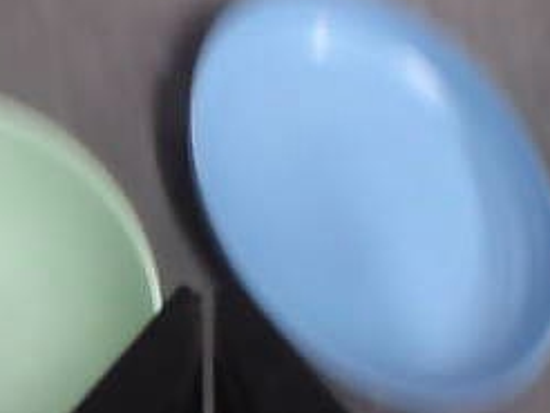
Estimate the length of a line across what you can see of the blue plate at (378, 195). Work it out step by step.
True size: about 20.7 cm
Opposite edges: (230, 6), (525, 385)
Size in pixels = sqrt((525 - 230)^2 + (385 - 6)^2) = 480 px
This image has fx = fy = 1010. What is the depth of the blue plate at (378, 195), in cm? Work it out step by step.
Distance = focal length * true size / size in pixels = 1010 * 20.7 / 480 = 43.6 cm
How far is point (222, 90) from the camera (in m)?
0.443
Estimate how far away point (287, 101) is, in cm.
47.5
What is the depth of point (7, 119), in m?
0.338
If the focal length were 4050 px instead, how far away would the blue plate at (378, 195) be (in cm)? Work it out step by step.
Distance = focal length * true size / size in pixels = 4050 * 20.7 / 480 = 174.7 cm
